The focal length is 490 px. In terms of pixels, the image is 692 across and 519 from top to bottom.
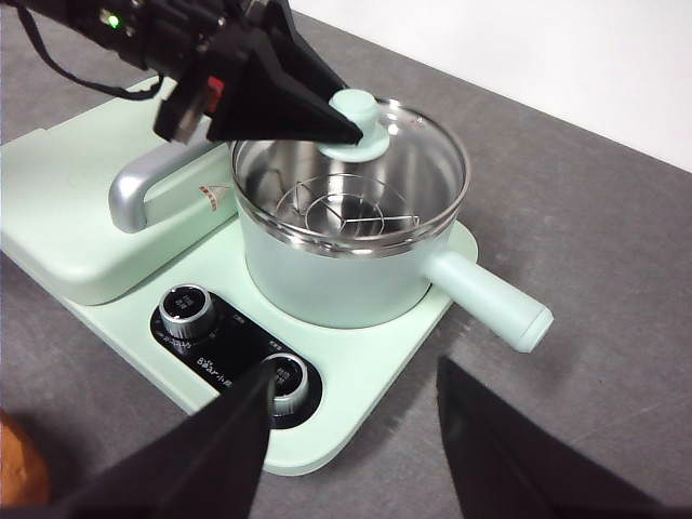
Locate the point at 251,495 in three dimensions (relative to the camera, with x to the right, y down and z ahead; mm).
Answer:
(-22, 50, 103)

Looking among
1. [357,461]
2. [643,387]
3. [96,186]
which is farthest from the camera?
[643,387]

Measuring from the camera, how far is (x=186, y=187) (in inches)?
14.07

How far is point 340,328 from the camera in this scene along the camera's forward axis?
1.124 feet

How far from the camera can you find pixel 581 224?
51.4 cm

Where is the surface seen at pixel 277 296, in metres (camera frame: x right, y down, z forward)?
(-0.054, 0.027, 0.339)

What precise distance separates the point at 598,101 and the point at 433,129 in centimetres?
37.8

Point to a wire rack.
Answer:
(347, 211)

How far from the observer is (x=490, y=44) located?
647 mm

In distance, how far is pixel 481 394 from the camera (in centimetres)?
9.9

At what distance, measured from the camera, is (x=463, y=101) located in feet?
2.13

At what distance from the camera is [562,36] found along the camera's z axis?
1.945ft

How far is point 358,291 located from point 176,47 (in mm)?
170

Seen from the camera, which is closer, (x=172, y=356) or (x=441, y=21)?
(x=172, y=356)

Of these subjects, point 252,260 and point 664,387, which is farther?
point 664,387

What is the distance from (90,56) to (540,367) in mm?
655

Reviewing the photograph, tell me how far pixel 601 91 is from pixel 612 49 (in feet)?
0.17

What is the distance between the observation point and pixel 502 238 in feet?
1.61
